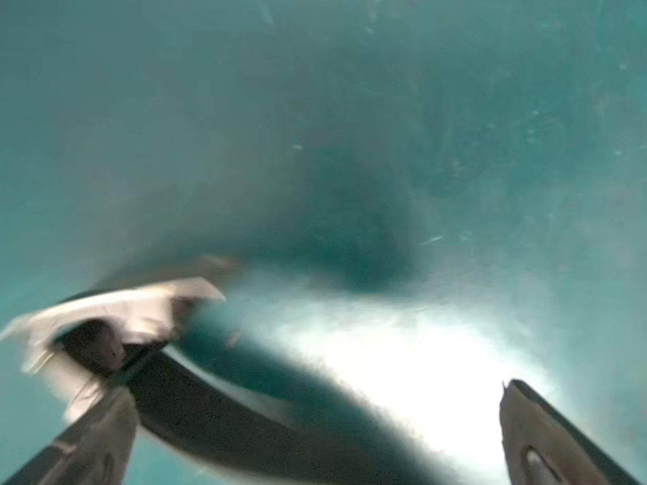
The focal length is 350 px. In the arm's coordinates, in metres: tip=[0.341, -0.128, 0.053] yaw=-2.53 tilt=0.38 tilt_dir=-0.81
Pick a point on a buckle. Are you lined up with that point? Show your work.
Buckle: at (113, 312)
Going straight down, the gripper lands at: (312, 343)
Offset right in the picture ≈ -0.080 m
Offset up in the picture ≈ 0.011 m
Picture right, in the arm's axes = (cos(yaw), sin(yaw)) = (cos(-2.53), sin(-2.53)) = (-0.819, -0.574)
Picture up, in the arm's axes = (-sin(yaw), cos(yaw)) = (0.574, -0.819)
Move = offset right × picture right + offset up × picture up = -0.080 × (-0.819, -0.574) + 0.011 × (0.574, -0.819) = (0.072, 0.037) m
Target = tip + move = (0.341, -0.128) + (0.072, 0.037) = (0.413, -0.091) m
Distance to move = √(0.072² + 0.037²) = 0.081 m
Lined up (within 0.02 m)? 0.081 ≥ 0.02, so no
